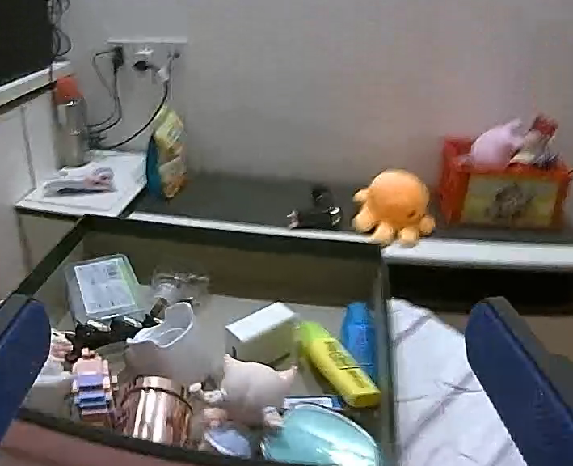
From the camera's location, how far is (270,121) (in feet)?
4.522

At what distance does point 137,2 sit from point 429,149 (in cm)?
93.0

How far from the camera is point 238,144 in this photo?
1.424 meters

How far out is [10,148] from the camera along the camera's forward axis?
1.116 meters

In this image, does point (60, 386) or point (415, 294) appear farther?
point (415, 294)

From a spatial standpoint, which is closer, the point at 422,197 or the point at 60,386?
the point at 60,386

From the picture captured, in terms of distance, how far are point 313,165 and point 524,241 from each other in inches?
24.70

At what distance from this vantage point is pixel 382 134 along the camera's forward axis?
4.459 ft

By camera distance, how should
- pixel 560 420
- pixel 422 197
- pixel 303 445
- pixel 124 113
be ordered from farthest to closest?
pixel 124 113
pixel 422 197
pixel 303 445
pixel 560 420

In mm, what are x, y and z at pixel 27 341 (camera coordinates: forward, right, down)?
(103, -59, 27)

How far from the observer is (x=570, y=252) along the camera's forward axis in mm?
1105

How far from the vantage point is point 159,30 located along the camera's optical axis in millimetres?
1283

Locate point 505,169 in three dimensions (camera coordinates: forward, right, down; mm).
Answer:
(1156, 549, -143)

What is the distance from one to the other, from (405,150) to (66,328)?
1.159 meters

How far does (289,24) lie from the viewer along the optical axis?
123.9cm

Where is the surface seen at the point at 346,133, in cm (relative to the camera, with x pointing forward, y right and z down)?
(137.0, 16.9, -27.6)

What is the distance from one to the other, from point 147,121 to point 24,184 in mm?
410

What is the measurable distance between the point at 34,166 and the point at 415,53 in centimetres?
108.3

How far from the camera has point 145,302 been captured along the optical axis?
38.1cm

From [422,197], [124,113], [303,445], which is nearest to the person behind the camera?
[303,445]

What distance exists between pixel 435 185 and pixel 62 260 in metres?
1.193

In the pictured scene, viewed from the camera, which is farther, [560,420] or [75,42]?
[75,42]

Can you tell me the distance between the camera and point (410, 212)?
44.74 inches
